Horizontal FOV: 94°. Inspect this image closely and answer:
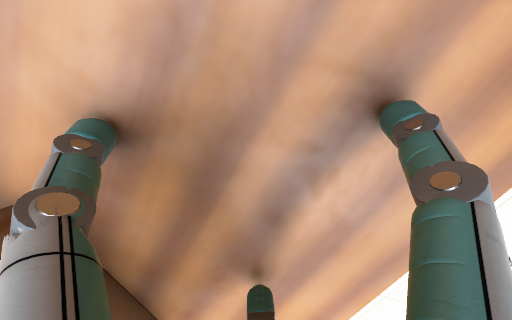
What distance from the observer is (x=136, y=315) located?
0.180 metres

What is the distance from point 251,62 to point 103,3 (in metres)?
0.061

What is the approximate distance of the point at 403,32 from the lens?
103 millimetres

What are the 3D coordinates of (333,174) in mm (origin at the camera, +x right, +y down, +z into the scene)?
(45, 8, 138)

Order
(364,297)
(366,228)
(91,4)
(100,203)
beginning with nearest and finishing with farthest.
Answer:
1. (91,4)
2. (100,203)
3. (366,228)
4. (364,297)

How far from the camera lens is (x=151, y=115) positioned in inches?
4.54

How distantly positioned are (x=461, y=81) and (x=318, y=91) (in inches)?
2.72

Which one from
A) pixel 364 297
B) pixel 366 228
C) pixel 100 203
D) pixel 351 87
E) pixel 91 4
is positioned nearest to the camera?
pixel 91 4

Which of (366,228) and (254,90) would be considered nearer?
(254,90)

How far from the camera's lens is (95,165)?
0.088 metres

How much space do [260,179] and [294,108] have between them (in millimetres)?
44

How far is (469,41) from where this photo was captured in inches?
4.19

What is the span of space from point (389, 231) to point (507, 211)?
65.94 inches

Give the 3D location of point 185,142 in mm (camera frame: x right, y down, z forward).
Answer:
(-36, -9, 123)

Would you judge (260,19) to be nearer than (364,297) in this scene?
Yes

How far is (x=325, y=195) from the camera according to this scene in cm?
14.6

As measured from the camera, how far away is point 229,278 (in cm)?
18.0

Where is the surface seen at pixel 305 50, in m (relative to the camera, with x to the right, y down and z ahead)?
(0.022, -0.048, 0.105)

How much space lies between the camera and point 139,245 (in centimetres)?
15.8

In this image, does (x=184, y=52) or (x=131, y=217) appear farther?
(x=131, y=217)

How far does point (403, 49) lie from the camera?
0.350ft

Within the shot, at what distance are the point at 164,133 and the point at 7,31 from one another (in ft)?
0.228
